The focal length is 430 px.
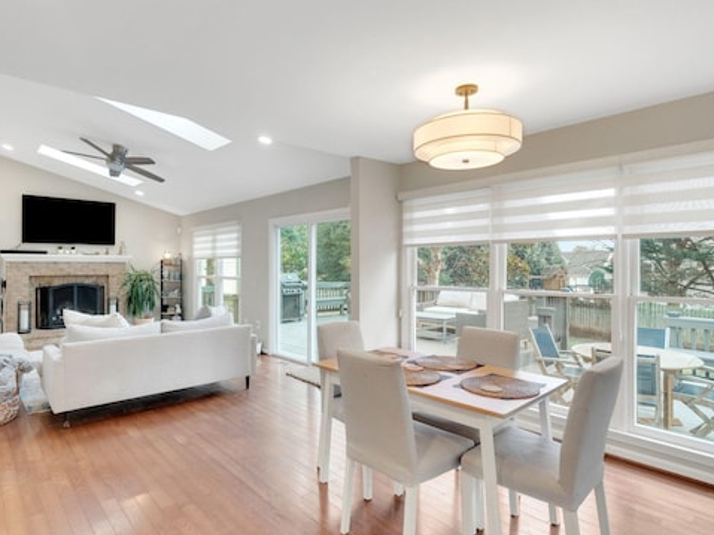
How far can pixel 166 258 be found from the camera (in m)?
8.41

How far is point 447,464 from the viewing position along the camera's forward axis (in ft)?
7.11

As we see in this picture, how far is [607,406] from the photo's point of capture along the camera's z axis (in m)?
1.98

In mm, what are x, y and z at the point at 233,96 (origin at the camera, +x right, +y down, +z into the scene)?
(-879, -1207, 2996)

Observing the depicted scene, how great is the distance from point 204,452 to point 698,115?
13.2 feet

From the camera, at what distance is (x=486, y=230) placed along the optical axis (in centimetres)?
397

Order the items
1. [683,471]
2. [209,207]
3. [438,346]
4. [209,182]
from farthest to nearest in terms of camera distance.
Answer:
1. [209,207]
2. [209,182]
3. [438,346]
4. [683,471]

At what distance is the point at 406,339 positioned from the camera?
4.66m

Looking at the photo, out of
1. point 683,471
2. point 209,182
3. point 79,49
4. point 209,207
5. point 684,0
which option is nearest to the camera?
point 684,0

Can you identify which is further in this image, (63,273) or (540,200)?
(63,273)

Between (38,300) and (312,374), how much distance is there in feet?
17.7

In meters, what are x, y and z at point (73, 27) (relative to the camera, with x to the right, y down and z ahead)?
(-1.46, -1.23, 2.13)

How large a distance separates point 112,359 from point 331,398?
223 cm

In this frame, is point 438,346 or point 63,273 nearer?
point 438,346

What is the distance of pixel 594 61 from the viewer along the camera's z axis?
2.47 m

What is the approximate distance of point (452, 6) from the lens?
1.96 metres

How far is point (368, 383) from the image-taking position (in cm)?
208

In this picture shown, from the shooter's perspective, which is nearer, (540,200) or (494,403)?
(494,403)

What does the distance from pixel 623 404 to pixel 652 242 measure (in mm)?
1184

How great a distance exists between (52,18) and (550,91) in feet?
9.36

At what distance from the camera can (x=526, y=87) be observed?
2.78 meters

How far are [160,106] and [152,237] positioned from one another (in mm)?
5852

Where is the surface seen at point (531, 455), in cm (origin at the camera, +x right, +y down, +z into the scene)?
(81, 89, 212)
